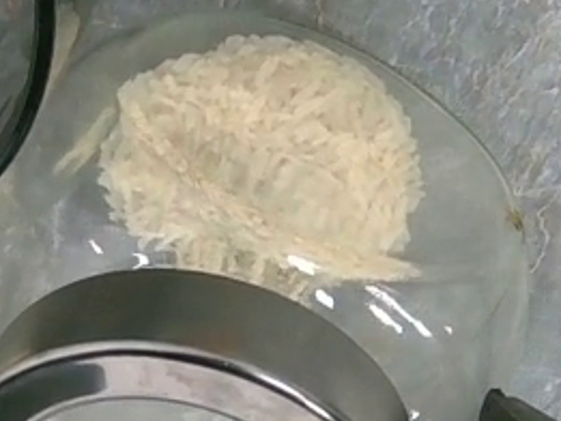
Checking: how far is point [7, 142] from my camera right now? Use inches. Maybe 4.6 in.
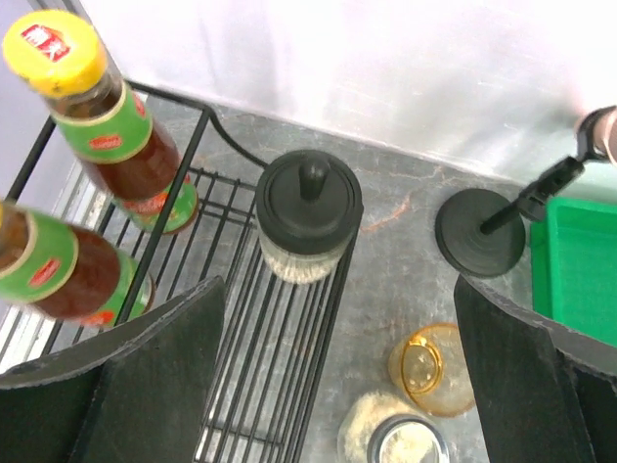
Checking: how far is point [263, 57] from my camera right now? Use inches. Maybe 17.6 in.
